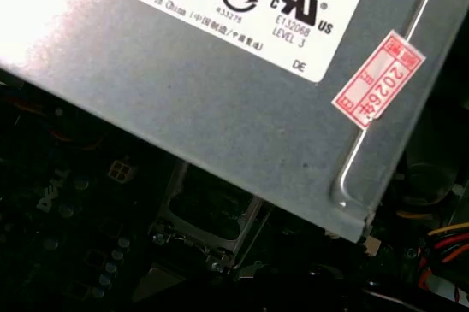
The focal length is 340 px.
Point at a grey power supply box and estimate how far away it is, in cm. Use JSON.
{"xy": [250, 102], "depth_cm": 5.2}
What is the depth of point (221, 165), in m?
0.051
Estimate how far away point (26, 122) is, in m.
0.173
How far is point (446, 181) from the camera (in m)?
0.207
